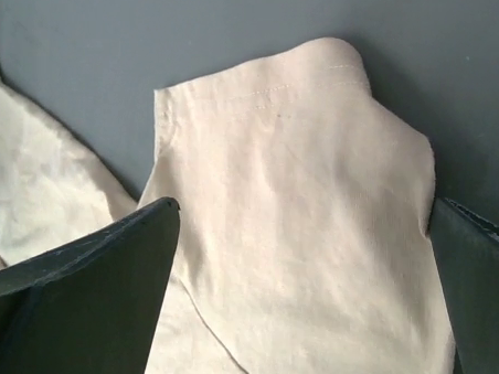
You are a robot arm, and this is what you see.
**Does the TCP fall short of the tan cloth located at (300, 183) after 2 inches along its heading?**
No.

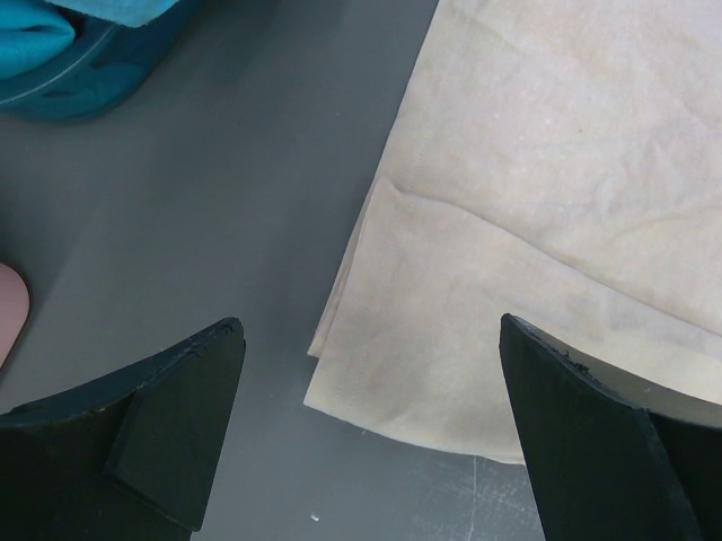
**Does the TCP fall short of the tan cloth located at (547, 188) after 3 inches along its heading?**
Yes.

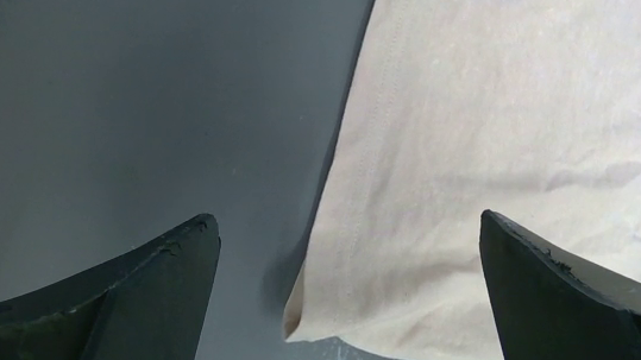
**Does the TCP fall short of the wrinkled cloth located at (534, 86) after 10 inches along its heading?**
No.

